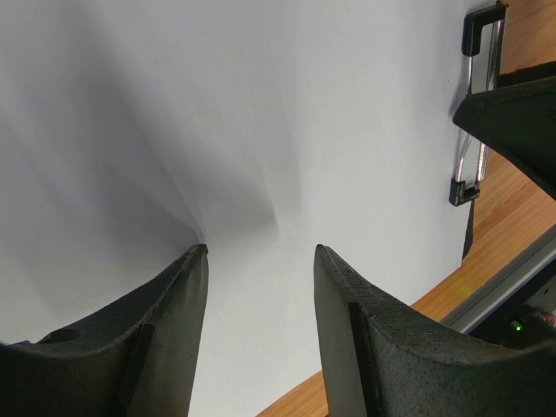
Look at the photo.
Query: From where this photo was taken, how far away is the surface at column 336, row 248?
Result: 19.4 centimeters.
Query: In this picture, how far from the camera is the surface at column 124, row 53?
Result: 10.6 centimeters.
Query: How far is the surface at column 72, row 309 from me, looking through this camera?
Result: 13.2 centimeters.
Query: Between the surface at column 135, row 243 and the surface at column 329, row 151, how much farther out is the latter?
Result: 3.0 centimeters.
Query: I need to know which is nearer the camera, the surface at column 107, row 55 or the surface at column 355, row 57.
Result: The surface at column 107, row 55.
Query: how far apart the surface at column 336, row 248 and the surface at column 329, row 151
Result: 5.1 centimeters.
